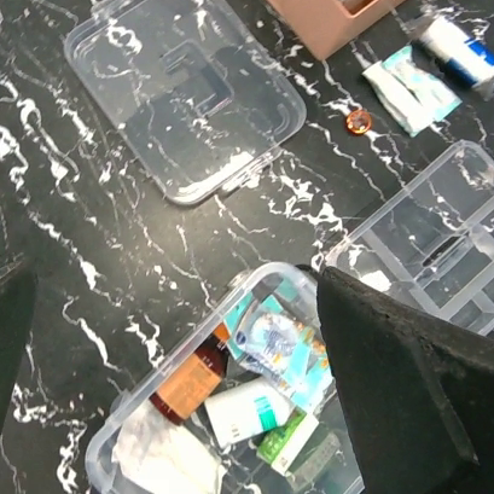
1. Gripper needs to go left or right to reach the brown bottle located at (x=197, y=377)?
right
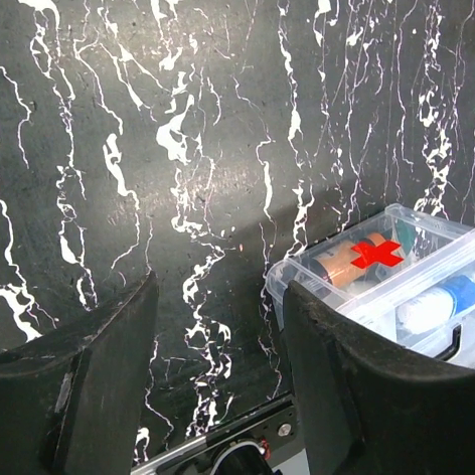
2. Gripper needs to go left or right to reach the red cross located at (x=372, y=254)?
right
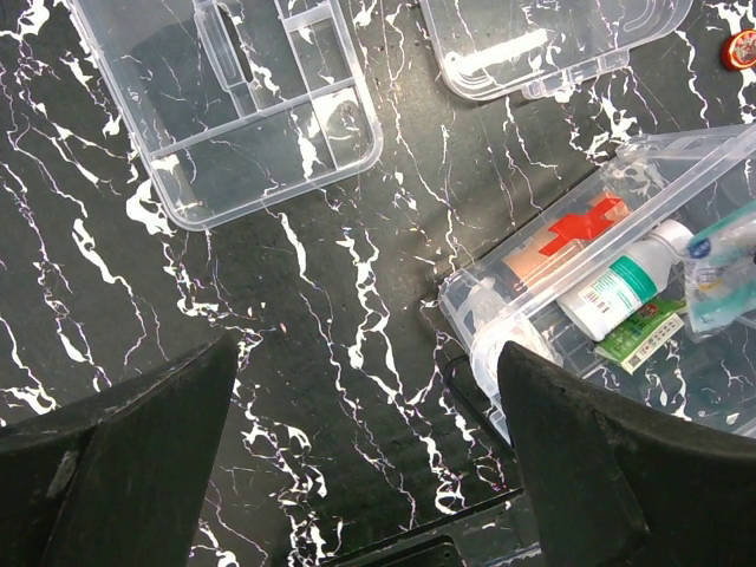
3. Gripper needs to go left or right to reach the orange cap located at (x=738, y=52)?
right
